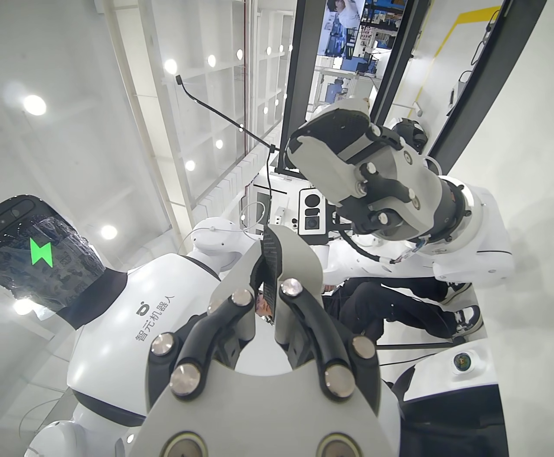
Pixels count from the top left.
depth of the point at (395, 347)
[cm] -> ~102.3 cm
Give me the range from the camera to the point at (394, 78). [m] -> ~0.644 m
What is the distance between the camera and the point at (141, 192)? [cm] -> ~368.5 cm
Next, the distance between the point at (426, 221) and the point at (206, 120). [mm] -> ~4858 mm
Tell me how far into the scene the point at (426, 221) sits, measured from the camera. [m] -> ~0.142 m
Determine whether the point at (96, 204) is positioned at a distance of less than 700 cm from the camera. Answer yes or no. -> yes
